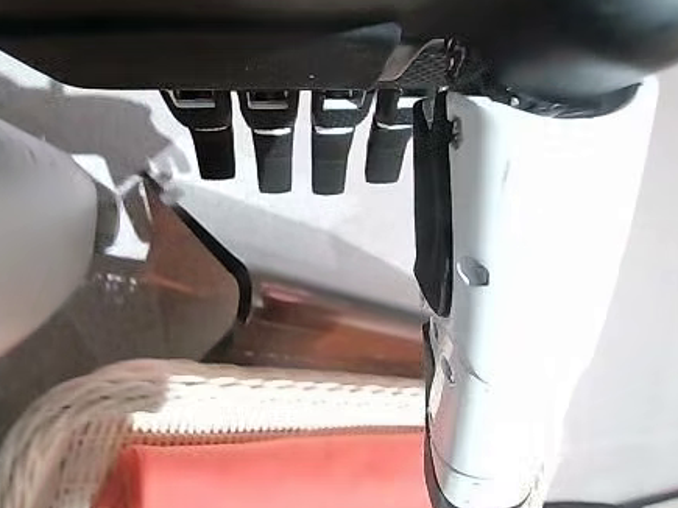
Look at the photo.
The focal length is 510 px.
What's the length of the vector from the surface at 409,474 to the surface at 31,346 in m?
approx. 0.394 metres
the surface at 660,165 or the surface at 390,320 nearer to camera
the surface at 390,320
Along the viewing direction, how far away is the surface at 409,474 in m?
approx. 0.304 metres
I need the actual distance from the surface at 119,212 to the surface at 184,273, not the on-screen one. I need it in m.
approx. 0.101 metres
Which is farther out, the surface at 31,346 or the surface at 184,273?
the surface at 184,273
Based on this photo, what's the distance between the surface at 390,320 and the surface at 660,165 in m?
approx. 1.081 metres
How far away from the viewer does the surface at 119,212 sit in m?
approx. 0.535 metres
